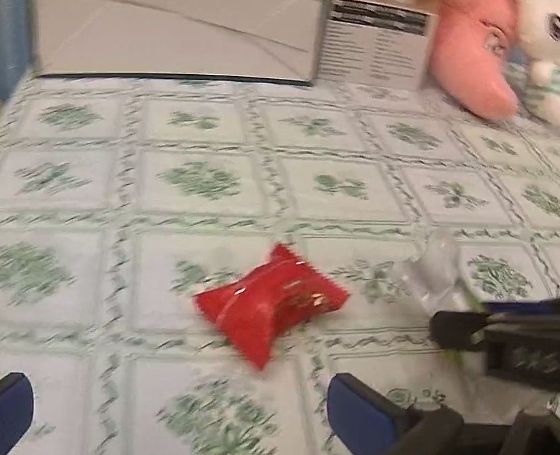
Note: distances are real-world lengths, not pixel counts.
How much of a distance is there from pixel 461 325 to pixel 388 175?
187 mm

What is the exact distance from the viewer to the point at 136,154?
1.159ft

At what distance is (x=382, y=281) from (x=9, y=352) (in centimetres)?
21.3

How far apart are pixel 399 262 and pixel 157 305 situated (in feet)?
0.508

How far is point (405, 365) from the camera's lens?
25.9 centimetres

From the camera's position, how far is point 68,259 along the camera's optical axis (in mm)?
268

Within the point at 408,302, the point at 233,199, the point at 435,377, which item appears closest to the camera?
the point at 435,377

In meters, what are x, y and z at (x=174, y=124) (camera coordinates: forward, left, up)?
(0.395, 0.083, 0.083)

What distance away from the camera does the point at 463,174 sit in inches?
16.41

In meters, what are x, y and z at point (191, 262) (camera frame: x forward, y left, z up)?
(0.286, 0.050, -0.020)

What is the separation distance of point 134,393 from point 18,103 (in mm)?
296

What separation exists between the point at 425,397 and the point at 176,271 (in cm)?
15.2

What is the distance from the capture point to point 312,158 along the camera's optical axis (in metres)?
0.389

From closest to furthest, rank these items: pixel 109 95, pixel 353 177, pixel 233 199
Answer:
pixel 233 199
pixel 353 177
pixel 109 95

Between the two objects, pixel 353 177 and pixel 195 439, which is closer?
pixel 195 439

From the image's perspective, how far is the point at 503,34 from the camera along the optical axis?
0.530 m

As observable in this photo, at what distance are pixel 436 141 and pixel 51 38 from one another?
364 mm

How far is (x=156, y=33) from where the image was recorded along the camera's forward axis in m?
0.428

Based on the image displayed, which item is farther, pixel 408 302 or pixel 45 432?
pixel 408 302

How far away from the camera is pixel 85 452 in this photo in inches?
7.44

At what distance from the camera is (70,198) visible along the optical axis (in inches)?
12.04

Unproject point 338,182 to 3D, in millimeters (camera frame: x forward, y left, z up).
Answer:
(371, -43, 33)

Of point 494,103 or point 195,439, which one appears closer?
point 195,439
